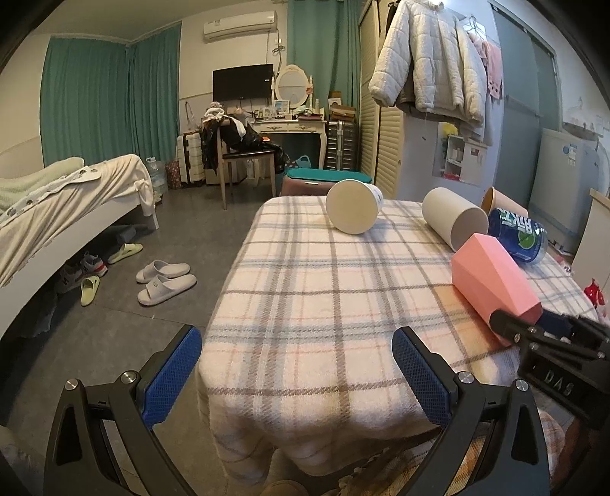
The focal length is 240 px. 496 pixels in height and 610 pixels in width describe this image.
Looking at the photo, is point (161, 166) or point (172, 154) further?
point (172, 154)

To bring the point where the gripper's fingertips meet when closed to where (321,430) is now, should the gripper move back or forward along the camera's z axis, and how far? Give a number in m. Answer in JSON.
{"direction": "back", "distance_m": 0.018}

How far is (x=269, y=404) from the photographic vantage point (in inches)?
4.65

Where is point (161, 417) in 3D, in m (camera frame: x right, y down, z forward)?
(-0.049, 0.056, 0.060)

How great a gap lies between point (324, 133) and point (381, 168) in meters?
0.709

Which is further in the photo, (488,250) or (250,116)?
(250,116)

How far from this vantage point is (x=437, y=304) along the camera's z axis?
7.29 inches

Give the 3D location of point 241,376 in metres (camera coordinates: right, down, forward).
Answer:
(-0.035, 0.073, 0.133)

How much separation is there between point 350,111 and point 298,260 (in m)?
2.289

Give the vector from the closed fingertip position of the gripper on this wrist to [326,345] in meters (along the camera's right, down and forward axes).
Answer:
(0.021, 0.024, 0.024)

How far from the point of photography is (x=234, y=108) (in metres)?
2.245

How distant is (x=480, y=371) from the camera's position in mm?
121

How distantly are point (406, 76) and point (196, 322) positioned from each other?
138.5 centimetres

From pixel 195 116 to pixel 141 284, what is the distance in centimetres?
239.6

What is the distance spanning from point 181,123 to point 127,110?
104.7cm

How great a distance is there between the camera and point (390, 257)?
0.832 feet

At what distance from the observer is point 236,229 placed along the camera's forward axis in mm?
1484

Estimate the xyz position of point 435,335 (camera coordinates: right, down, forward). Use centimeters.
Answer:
(11.0, 5.9, 15.7)

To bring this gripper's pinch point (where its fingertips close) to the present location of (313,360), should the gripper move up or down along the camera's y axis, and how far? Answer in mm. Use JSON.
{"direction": "down", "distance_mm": 30}

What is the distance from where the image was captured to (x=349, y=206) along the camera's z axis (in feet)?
0.949

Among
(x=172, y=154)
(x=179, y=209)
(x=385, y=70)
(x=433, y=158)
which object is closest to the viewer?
(x=385, y=70)

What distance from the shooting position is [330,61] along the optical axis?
1.874 meters

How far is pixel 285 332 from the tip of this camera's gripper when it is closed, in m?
0.040

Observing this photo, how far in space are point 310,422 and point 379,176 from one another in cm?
196.6

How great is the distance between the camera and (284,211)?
365mm

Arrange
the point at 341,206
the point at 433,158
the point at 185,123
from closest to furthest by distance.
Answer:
the point at 341,206 → the point at 433,158 → the point at 185,123

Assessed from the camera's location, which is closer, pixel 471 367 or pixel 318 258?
pixel 471 367
